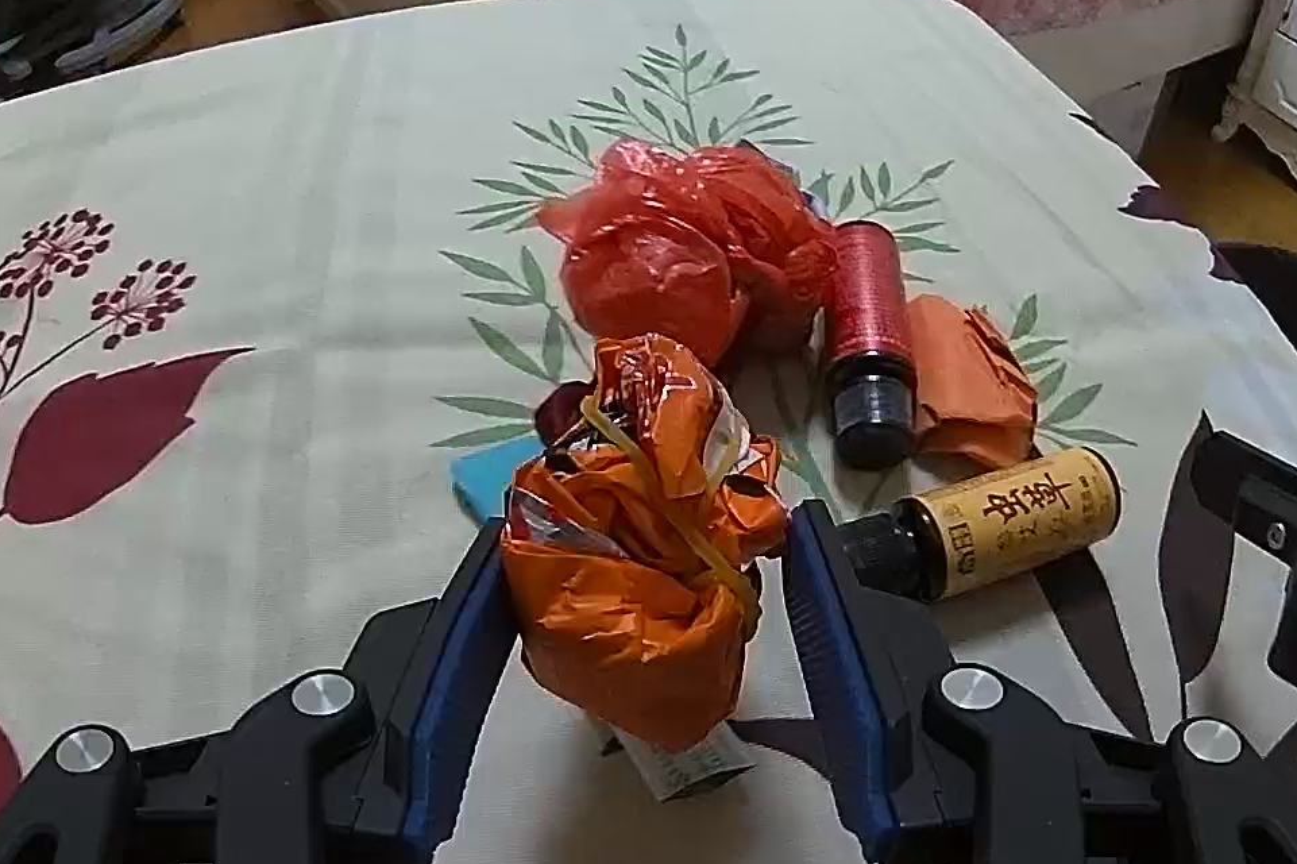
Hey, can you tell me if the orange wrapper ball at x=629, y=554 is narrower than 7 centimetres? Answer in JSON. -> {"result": true}
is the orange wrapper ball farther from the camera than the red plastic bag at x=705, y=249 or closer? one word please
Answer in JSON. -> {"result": "closer"}
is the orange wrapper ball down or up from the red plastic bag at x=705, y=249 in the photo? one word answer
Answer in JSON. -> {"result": "down"}
